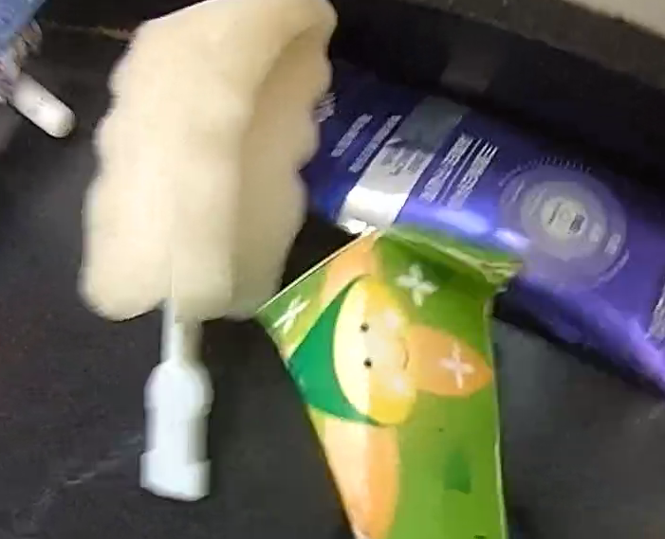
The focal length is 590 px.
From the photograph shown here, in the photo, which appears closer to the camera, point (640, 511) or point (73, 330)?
point (640, 511)

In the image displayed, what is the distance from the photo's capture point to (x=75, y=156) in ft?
0.544

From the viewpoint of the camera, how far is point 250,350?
0.124 m

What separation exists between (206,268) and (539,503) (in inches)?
3.09

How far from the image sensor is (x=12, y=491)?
12.3 cm

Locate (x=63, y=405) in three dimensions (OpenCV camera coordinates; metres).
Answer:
(-0.066, 0.029, 0.129)

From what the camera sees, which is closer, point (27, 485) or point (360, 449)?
point (360, 449)

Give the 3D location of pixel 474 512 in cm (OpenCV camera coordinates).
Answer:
(2.3, 4.0, 8.9)

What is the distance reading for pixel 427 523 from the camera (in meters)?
0.087

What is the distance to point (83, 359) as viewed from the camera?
13.3cm

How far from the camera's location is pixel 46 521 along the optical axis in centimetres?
11.7

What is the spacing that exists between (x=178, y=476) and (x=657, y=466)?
9.4cm

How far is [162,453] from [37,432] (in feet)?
0.132

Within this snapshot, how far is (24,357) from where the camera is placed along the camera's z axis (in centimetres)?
13.8

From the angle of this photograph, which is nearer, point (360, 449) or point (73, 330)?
point (360, 449)

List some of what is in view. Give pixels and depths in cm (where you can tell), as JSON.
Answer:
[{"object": "green snack packet", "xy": [412, 488], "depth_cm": 8.9}, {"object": "purple tube", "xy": [547, 222]}, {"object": "cream foam swab", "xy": [203, 144]}]

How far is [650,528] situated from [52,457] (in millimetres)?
130

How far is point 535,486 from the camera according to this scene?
0.097 metres
